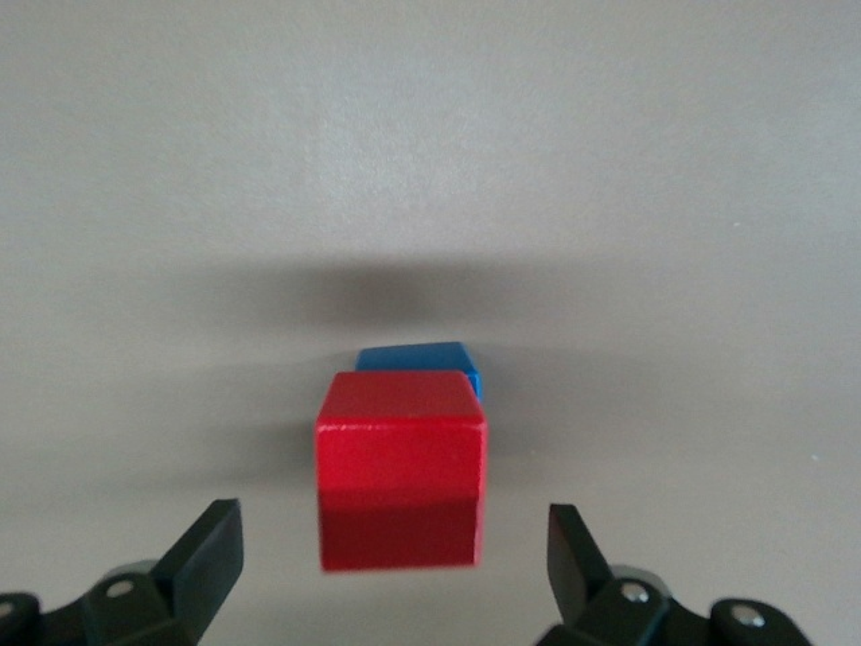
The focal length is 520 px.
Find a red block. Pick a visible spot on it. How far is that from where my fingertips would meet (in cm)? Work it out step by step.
Where the fingertips would meet: pixel (399, 514), depth ≈ 16.4 cm
Red block: pixel (401, 436), depth ≈ 14.9 cm
Ahead = object depth - fingertip depth = 14.9 - 16.4 = -1.5 cm
Right of the fingertips ≈ 0.2 cm
Down from the fingertips ≈ -2.8 cm
Total distance = √(ahead² + right² + down²) = √((-1.5)² + 0.2² + (-2.8)²) = 3.2 cm
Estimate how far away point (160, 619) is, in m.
0.10
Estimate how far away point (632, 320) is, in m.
0.24
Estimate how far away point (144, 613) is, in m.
0.10
